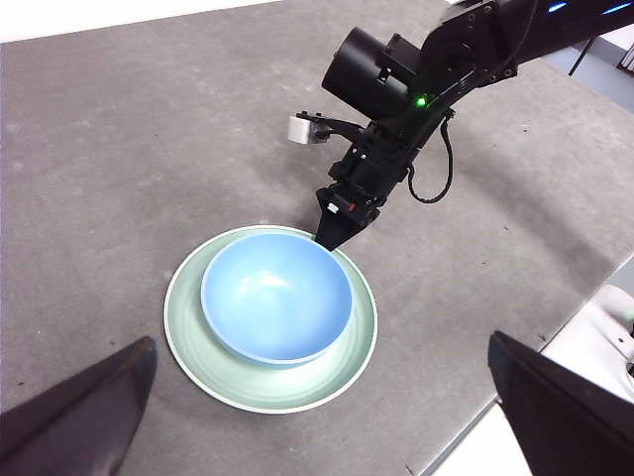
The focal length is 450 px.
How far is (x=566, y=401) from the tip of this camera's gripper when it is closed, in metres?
0.058

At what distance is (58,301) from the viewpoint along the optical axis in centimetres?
41.8

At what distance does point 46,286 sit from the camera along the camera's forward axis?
42.5 cm

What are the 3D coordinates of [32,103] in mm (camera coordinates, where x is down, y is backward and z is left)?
(-174, -583, 378)

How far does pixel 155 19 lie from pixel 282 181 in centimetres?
43.3

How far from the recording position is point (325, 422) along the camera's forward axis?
39.3cm

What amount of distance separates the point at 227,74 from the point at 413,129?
41.7 cm

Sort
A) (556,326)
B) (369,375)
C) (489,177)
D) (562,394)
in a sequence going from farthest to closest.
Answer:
(489,177) > (556,326) > (369,375) > (562,394)

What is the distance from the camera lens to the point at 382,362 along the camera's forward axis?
0.439m

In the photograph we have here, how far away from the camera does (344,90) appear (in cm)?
39.7

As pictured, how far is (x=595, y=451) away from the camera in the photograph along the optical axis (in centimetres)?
8.0

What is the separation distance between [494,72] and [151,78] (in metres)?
0.507

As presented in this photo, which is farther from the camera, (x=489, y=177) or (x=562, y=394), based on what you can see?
(x=489, y=177)

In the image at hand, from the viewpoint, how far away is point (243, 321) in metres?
0.431

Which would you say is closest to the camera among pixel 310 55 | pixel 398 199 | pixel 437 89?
pixel 437 89

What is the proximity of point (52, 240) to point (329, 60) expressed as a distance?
54.1cm

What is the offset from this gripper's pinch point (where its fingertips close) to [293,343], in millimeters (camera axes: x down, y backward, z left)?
(70, -302, 30)

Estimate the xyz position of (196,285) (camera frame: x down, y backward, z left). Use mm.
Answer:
(47, -451, 128)

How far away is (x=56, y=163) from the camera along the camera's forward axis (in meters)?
0.527

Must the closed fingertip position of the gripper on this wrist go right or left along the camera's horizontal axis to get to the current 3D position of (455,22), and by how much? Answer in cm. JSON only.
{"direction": "right", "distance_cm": 9.9}

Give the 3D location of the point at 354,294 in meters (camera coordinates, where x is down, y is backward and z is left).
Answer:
(0.054, -0.438, -0.029)

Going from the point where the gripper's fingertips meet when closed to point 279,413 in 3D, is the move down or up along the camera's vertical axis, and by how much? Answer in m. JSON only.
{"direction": "down", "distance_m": 0.114}

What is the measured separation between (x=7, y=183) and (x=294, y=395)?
1.278 ft

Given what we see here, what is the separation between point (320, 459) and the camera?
1.224 ft

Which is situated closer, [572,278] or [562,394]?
[562,394]

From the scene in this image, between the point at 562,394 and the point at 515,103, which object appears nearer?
the point at 562,394

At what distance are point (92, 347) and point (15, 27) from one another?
0.538 m
